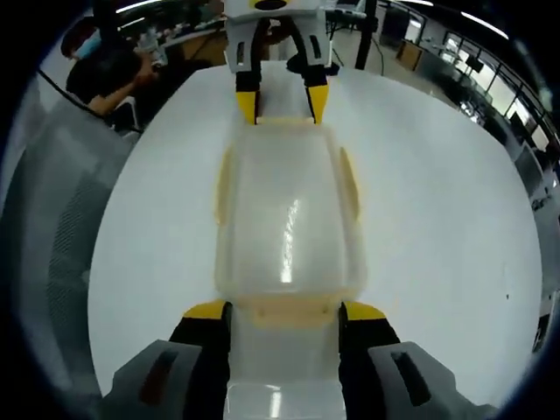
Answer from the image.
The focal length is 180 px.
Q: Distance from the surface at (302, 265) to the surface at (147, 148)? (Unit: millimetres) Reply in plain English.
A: The distance from the surface at (147, 148) to the surface at (302, 265) is 243 mm.
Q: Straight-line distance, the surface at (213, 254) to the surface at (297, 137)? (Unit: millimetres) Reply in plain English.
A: The direct distance between the surface at (213, 254) and the surface at (297, 137) works out to 143 mm.
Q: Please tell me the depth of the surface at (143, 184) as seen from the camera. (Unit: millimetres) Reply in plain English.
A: From the lens, the surface at (143, 184) is about 166 mm away.
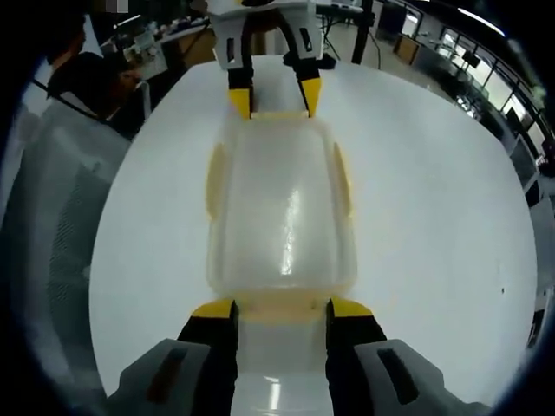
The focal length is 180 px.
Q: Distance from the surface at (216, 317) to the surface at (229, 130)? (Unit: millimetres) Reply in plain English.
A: The distance from the surface at (229, 130) to the surface at (216, 317) is 183 mm.
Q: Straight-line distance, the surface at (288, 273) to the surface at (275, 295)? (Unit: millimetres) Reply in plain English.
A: The direct distance between the surface at (288, 273) and the surface at (275, 295) works out to 19 mm.
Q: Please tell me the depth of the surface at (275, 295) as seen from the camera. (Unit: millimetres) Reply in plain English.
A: From the lens, the surface at (275, 295) is about 114 mm away.
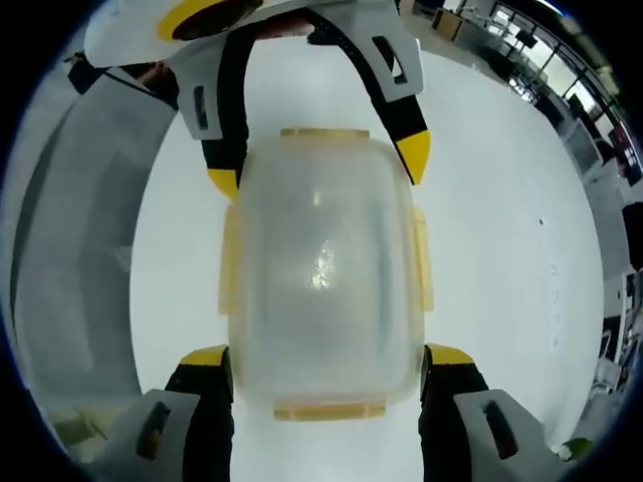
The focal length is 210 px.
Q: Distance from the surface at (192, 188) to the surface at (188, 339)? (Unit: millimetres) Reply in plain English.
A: The distance from the surface at (188, 339) to the surface at (192, 188) is 158 mm.
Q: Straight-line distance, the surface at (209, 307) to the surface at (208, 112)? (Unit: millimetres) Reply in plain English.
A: The direct distance between the surface at (209, 307) and the surface at (208, 112) works out to 156 mm.
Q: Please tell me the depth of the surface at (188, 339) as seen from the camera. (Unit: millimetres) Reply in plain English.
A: From the lens, the surface at (188, 339) is about 156 mm away.
